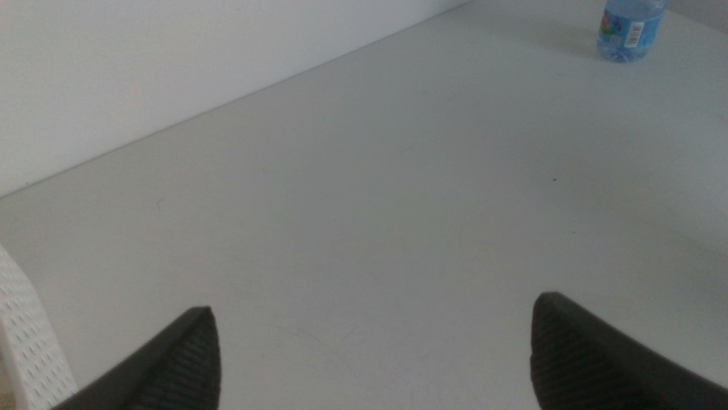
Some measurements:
### In gripper coordinates, how is the white perforated plastic basket seen at column 34, row 359 offset from the fingertips?
23.8 cm to the left, 16.1 cm down, 20.4 cm forward

